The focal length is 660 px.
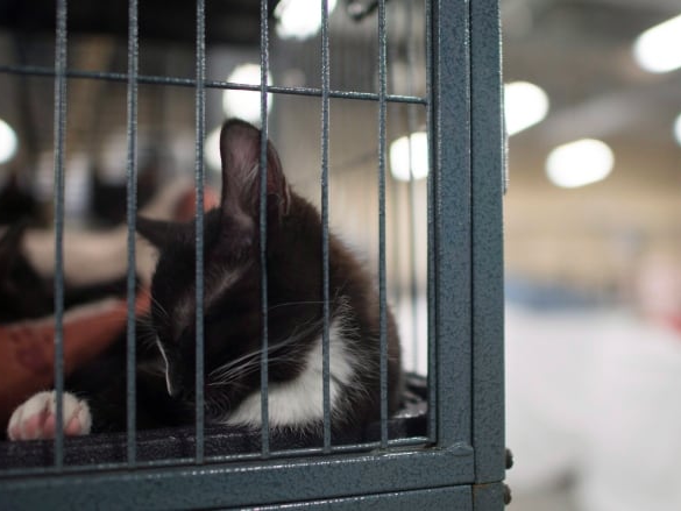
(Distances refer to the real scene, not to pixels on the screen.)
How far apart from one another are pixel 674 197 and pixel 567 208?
174 cm

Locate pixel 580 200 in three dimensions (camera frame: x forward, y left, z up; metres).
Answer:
(8.84, -3.22, 0.73)

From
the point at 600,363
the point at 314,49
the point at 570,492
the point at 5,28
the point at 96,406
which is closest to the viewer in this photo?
the point at 96,406

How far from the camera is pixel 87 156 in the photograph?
2823 millimetres

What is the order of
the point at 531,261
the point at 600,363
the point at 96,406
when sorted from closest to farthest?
the point at 96,406
the point at 600,363
the point at 531,261

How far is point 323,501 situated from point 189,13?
1.08 metres

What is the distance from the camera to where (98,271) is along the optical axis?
54.8 inches

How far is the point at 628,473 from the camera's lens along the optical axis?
8.20 ft

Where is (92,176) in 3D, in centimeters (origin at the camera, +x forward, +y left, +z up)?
(291, 109, 35)

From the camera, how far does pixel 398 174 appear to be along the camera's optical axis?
1.14m

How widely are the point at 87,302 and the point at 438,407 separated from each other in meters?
0.68

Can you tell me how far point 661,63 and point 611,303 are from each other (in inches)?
109

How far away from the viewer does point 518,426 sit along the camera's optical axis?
7.57ft

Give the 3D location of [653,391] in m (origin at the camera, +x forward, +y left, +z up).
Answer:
(2.59, -1.23, -0.54)

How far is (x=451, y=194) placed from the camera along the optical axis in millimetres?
605

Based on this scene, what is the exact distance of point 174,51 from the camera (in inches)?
65.3

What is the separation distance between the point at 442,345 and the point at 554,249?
792cm

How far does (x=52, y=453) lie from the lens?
52cm

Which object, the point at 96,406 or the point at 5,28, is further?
the point at 5,28

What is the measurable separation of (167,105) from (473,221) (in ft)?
7.93

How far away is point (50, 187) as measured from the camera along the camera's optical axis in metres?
2.71

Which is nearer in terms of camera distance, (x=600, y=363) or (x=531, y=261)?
(x=600, y=363)

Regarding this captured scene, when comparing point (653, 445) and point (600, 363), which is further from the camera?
point (600, 363)
